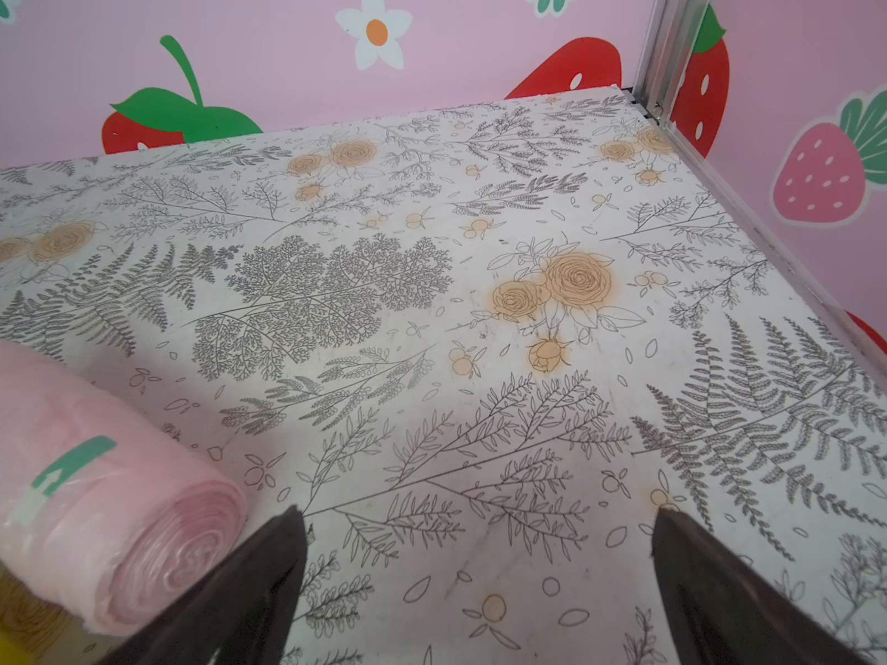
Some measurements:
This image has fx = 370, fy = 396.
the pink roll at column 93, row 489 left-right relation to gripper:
left
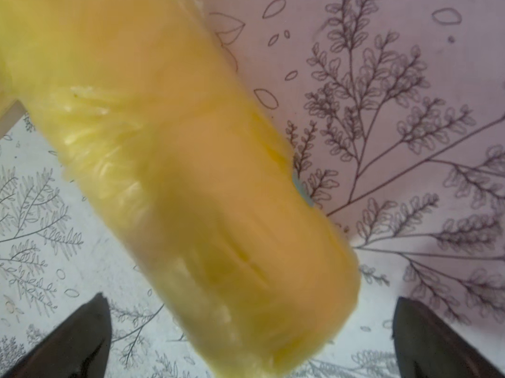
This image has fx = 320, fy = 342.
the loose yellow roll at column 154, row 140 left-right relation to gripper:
left
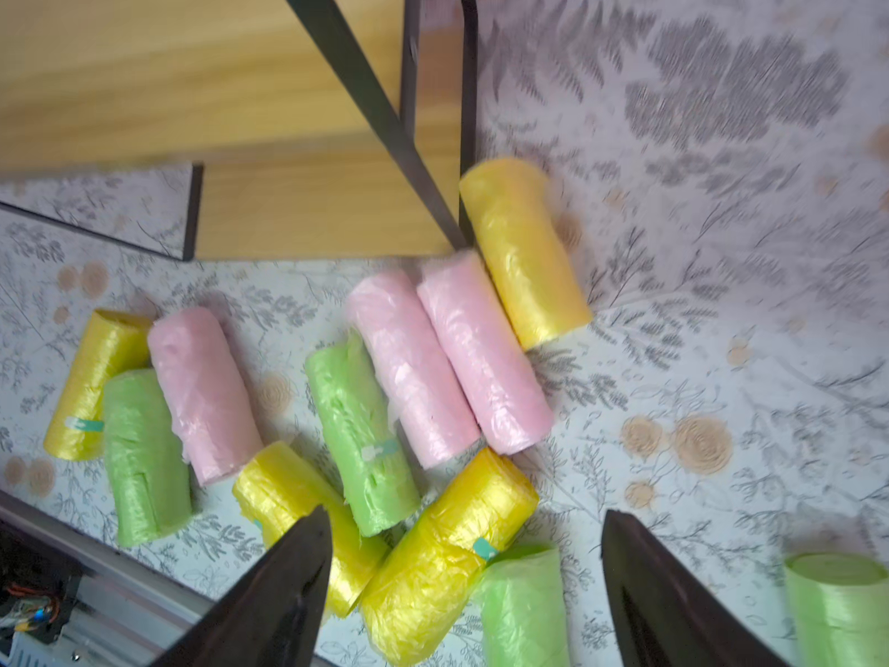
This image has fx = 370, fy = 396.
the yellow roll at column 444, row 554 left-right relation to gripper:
left
